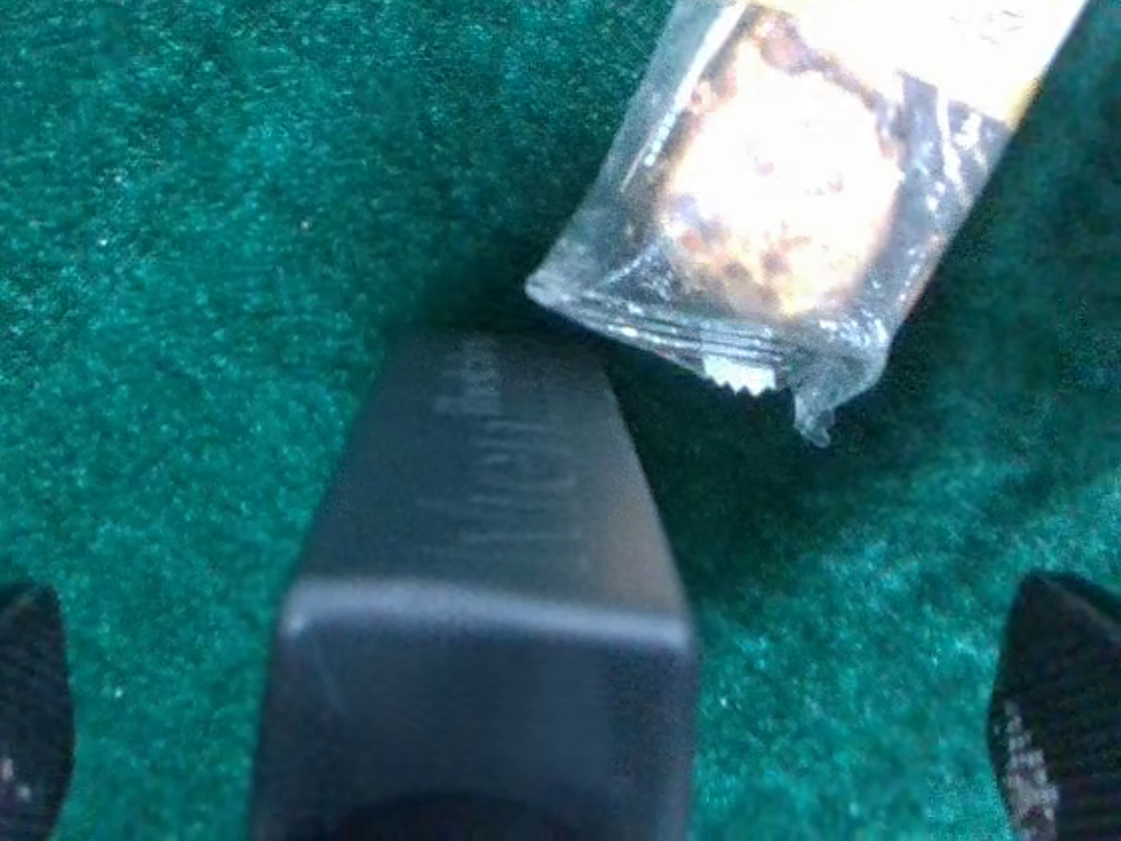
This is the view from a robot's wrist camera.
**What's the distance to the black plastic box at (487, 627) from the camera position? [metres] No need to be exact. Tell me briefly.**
The depth is 0.09m.

